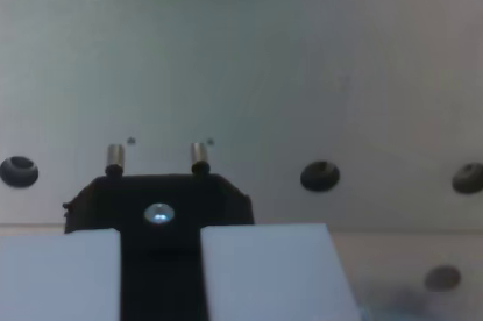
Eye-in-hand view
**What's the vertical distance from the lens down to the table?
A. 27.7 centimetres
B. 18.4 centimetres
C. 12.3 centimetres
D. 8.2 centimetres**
A.

